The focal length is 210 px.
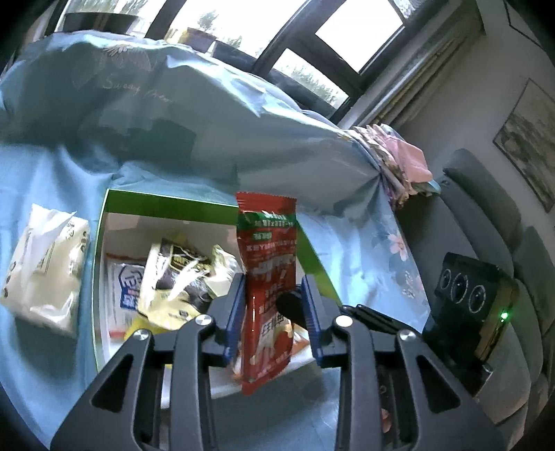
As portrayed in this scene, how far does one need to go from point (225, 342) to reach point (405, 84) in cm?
143.0

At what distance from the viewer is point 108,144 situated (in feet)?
0.823

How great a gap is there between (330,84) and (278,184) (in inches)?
41.46

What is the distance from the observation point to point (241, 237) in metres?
0.119

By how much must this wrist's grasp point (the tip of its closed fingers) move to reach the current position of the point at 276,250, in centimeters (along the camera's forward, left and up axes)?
(0.2, 0.1, 2.0)

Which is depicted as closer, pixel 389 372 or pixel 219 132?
pixel 389 372

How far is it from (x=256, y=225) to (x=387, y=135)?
2.587 ft

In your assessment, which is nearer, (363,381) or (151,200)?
(363,381)

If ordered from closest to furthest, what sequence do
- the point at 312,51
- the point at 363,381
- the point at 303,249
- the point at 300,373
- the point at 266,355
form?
the point at 363,381
the point at 266,355
the point at 300,373
the point at 303,249
the point at 312,51

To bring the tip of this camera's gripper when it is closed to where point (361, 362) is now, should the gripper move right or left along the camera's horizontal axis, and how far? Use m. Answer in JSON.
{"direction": "right", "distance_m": 0.027}

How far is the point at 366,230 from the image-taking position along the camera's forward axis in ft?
2.083

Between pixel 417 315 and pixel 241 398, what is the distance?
60.5cm

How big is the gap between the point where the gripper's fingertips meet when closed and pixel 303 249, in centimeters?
18.1

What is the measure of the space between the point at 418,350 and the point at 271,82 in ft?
4.112

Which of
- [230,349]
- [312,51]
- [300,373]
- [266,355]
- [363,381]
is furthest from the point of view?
[312,51]

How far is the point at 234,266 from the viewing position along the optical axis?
0.210 m

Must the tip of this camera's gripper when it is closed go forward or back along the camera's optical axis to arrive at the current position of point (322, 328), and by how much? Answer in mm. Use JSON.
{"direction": "back", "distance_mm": 55}

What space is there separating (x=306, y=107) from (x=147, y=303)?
1361 mm

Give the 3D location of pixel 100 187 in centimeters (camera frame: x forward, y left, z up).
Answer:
(21.1, 24.4, 5.3)

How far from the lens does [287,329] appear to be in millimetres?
133

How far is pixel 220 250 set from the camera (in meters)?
0.229

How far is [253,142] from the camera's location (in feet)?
1.359

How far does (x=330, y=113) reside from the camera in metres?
1.277

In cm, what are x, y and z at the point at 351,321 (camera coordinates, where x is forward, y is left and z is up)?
(7.8, -3.0, -3.9)

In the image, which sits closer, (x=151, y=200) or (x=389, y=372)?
(x=389, y=372)

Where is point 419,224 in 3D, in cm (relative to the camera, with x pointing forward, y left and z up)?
(75.3, -59.3, 0.8)

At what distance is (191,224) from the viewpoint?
249 millimetres
